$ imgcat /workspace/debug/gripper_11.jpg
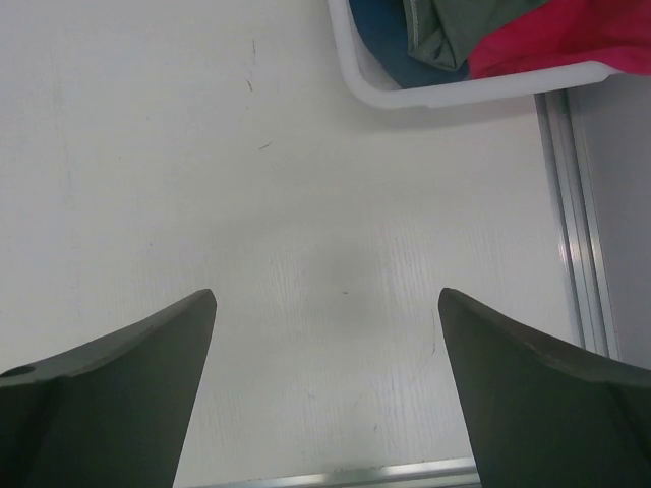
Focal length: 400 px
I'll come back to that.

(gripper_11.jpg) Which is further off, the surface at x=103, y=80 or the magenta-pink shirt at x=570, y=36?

the surface at x=103, y=80

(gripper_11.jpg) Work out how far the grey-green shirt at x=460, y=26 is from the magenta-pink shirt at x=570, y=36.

9.4 centimeters

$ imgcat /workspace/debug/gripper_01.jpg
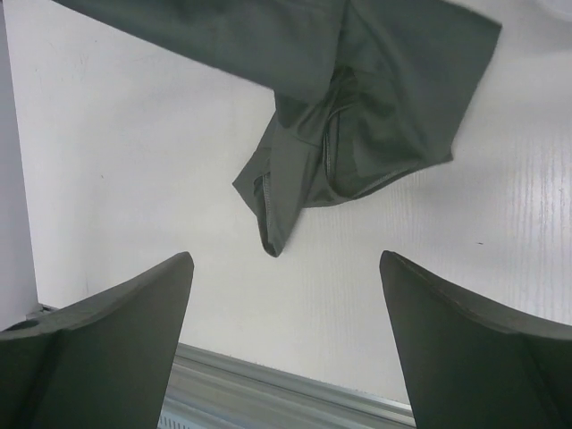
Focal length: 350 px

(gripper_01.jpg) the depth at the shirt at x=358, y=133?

34.6 centimeters

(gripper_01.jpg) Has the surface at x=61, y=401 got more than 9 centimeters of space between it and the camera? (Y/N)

N

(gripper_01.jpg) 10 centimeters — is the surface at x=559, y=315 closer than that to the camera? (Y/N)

N

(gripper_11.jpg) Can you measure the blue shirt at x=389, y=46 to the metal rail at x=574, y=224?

25.4 centimeters

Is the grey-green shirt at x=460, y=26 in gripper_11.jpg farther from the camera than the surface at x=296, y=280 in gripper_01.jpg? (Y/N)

N

